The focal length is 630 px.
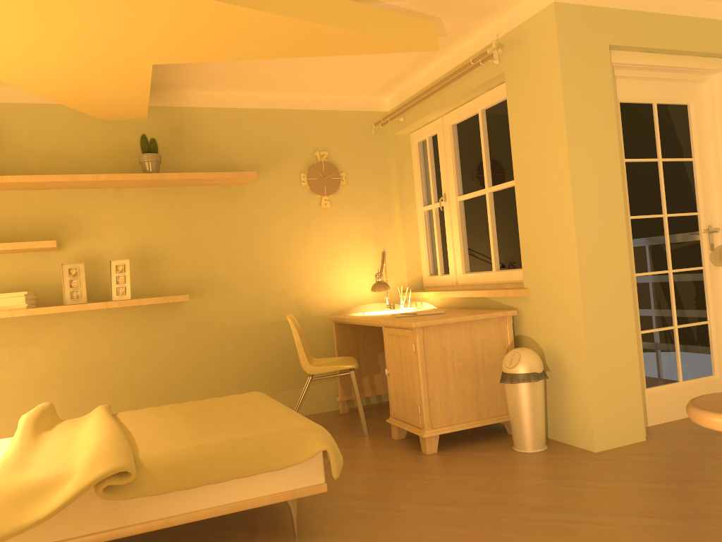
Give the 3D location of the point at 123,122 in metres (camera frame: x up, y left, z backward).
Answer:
(1.01, 1.62, -4.27)

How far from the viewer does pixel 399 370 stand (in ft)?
11.9

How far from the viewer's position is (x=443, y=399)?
136 inches

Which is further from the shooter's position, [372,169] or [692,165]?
[372,169]

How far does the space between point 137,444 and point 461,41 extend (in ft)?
9.80

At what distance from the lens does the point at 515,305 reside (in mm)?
3682

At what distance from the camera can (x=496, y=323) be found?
361 centimetres

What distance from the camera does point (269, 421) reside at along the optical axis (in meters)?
2.58

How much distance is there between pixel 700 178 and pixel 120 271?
12.0 feet

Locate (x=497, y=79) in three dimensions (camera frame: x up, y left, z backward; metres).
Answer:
(1.15, -0.82, -3.76)

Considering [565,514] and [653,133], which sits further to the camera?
[653,133]

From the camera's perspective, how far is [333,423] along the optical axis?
171 inches

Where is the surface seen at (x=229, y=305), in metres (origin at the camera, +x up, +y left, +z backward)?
(-0.25, 0.94, -4.49)

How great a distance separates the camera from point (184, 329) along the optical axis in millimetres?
4358

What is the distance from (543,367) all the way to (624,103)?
161 cm

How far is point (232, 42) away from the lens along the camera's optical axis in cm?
298

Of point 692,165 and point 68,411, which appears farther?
point 68,411

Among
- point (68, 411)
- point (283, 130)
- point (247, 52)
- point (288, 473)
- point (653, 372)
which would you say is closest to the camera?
point (288, 473)

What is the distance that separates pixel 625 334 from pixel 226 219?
2745 mm

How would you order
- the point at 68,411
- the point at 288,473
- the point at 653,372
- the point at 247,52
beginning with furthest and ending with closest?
the point at 68,411 > the point at 653,372 > the point at 247,52 > the point at 288,473

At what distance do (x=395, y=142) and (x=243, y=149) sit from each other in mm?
1212

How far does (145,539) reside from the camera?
100 inches

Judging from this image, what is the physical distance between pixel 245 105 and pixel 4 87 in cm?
155
